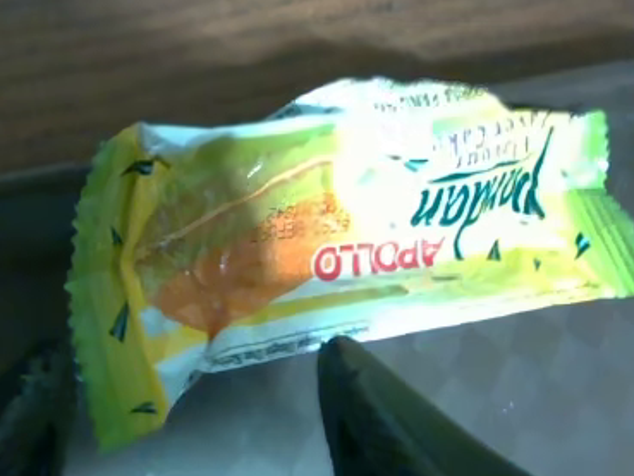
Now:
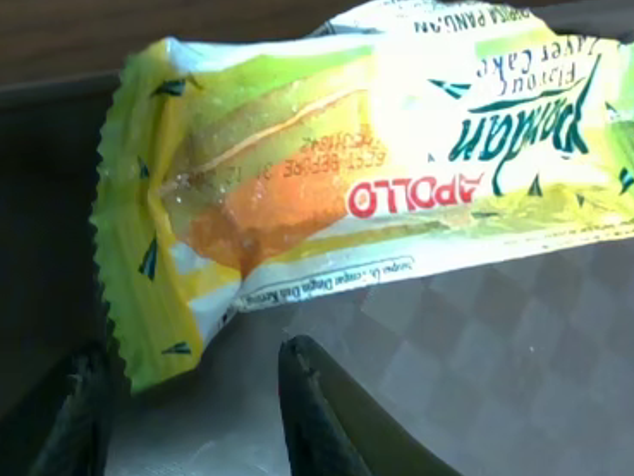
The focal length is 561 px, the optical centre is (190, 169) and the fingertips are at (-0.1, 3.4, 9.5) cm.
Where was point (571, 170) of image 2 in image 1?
[529, 235]
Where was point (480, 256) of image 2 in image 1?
[436, 321]
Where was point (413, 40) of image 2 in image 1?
[372, 118]
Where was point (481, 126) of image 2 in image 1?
[440, 195]
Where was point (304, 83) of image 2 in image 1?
[269, 158]
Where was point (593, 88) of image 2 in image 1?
[548, 157]
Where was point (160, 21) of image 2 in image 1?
[152, 102]
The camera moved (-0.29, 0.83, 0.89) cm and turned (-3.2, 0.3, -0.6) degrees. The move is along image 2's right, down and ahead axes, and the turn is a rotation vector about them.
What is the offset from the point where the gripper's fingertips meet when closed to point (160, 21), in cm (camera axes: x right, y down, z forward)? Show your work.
In image 1: (152, 102)
Lens distortion: small
With the camera's turn undone = (152, 102) rotated by (3.2, -0.3, 0.6) degrees = (150, 70)
Parallax in y = 70 - 21 = 49 px
Pixels from centre = 70 - 169 = -99 px
Depth = (focal length × move down - pixels from centre × move ahead) / parallax = (561 × 0.83 - (-99) × 0.89) / 49 = (465.63 - (-88.11)) / 49 = 553.74 / 49 = 11.3 cm
Right of the camera = (x - centre x) × depth / focal length = (160 - 190) × 11.3 / 561 = -0.6 cm
Down from the camera = (y - centre y) × depth / focal length = (21 - 169) × 11.3 / 561 = -3.0 cm
From the fingertips = (right, down, depth) - fingertips = (-0.6, -3.0, 11.3) - (-0.1, 3.4, 9.5) = (-0.5, -6.4, 1.8) cm
Between the fingers? no
